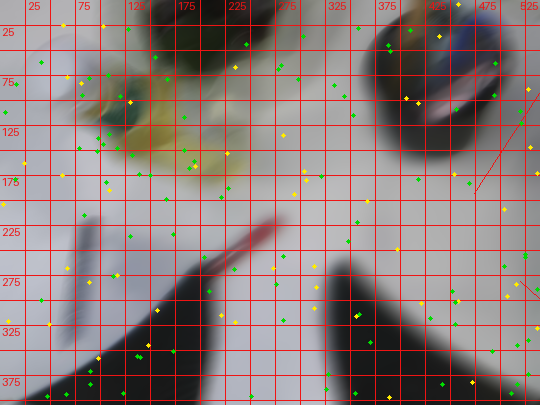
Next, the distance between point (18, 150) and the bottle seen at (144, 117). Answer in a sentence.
Point (18, 150) and the bottle seen at (144, 117) sit about 32.9 centimeters from each other.
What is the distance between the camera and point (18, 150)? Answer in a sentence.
Point (18, 150) appears at a camera distance of 51.3 centimeters.
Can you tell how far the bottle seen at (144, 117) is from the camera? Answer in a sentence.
Measured from the camera, the bottle seen at (144, 117) is 27.5 centimeters away.
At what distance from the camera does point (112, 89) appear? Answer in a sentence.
Point (112, 89) is at a depth of 24.7 centimeters.
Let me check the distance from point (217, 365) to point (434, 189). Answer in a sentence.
Point (434, 189) lies at a distance from point (217, 365) of about 24.6 centimeters.
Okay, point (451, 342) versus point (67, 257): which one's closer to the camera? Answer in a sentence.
Measured from the camera, the closer of point (451, 342) and point (67, 257) is point (451, 342).
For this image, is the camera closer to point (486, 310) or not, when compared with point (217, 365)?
Yes
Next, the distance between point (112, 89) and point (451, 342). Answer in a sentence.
In the real scene, point (112, 89) and point (451, 342) are separated by 29.9 centimeters, point to point.
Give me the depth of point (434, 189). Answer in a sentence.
In camera coordinates, point (434, 189) has a depth of 34.2 centimeters.
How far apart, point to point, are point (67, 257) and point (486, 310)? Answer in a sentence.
Measured in 3D, the distance from point (67, 257) to point (486, 310) is 41.1 centimeters.
